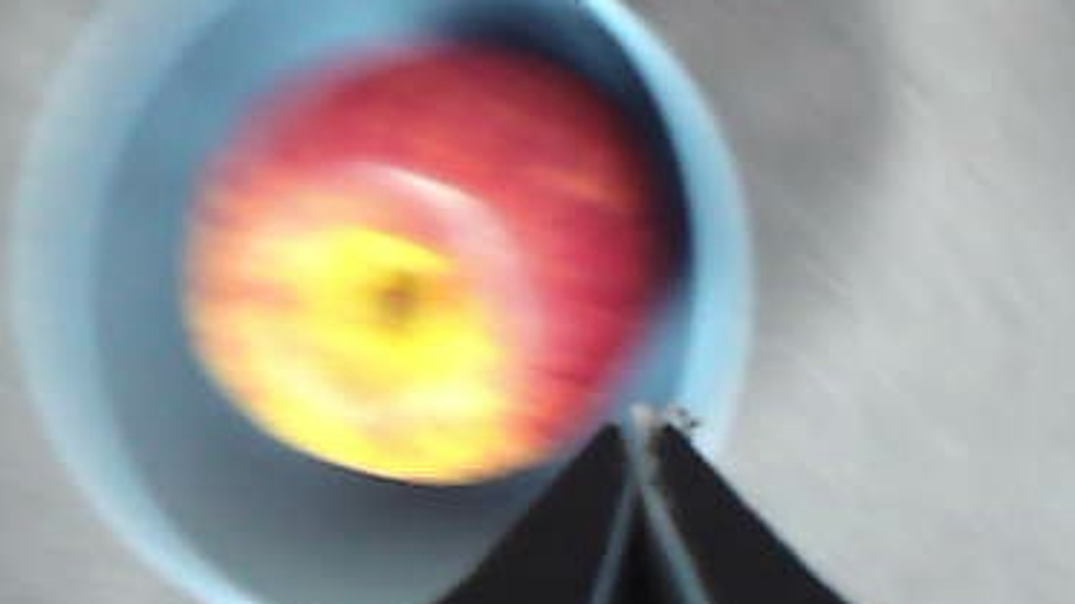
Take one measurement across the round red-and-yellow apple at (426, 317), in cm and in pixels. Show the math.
True size ≈ 7.0 cm
Endpoints: (426, 47), (426, 481)
Size in pixels = 481 - 47 = 434 px
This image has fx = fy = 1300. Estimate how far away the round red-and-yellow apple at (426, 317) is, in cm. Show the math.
Distance = focal length · true size / size in pixels = 1300 · 7.0 / 434 = 21.0 cm
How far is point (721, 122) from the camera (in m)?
0.255
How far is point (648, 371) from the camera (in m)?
0.214
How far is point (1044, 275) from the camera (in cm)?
24.2
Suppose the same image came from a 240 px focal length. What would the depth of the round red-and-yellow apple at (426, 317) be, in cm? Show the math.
Distance = focal length · true size / size in pixels = 240 · 7.0 / 434 = 3.9 cm
